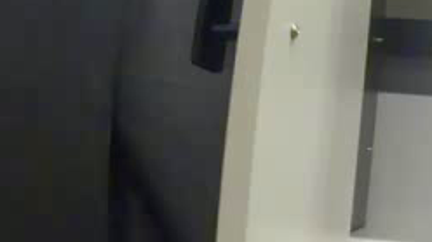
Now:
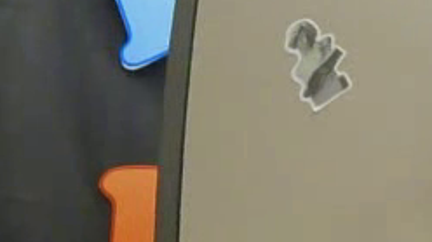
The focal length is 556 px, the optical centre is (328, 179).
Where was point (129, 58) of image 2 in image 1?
out of view
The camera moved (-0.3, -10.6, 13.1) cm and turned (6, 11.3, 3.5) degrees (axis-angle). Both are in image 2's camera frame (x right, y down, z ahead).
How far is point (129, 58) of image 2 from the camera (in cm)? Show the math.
Match in image 1: out of view, so can't triangulate
Depth ~ 88.3 cm
